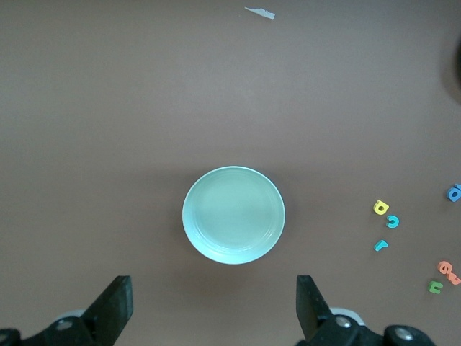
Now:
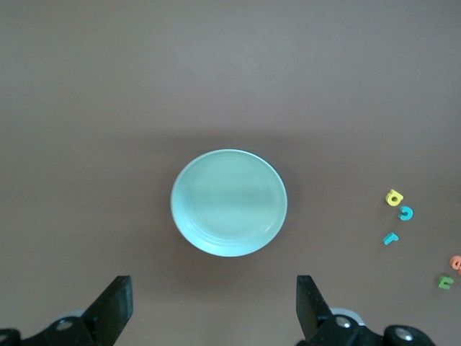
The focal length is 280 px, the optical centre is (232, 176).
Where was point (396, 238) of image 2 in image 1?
[386, 245]
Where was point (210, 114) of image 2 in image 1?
[216, 136]
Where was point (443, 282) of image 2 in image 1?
[433, 287]
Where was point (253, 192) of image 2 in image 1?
[255, 204]
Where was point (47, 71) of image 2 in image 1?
[78, 103]
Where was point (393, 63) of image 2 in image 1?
[370, 90]
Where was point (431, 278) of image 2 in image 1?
[422, 283]
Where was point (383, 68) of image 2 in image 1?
[362, 95]
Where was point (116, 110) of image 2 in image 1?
[135, 134]
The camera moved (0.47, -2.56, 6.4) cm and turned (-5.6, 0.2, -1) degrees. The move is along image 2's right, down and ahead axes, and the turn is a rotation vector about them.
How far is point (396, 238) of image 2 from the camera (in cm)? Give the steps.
Match in image 1: (386, 245)
Lens distortion: small
Without the rotation = (386, 245) rotated by (5.6, -0.2, 1) degrees = (381, 219)
Parallax in y = 219 - 238 = -19 px
Pixels from centre = 219 - 176 = 43 px
Depth = (focal length × move down - pixels from centre × move ahead) / parallax = (280 × (-2.56) - 43 × 6.4) / (-19) = (-716.8 - 275.2) / (-19) = -992 / (-19) = 52.2 cm
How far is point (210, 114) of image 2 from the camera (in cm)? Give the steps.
Match in image 1: (216, 136)
Lens distortion: small
Without the rotation = (216, 136) rotated by (5.6, -0.2, 1) degrees = (216, 107)
Parallax in y = 107 - 114 = -7 px, too small to triangulate
Estimated depth ≈ 46.0 cm
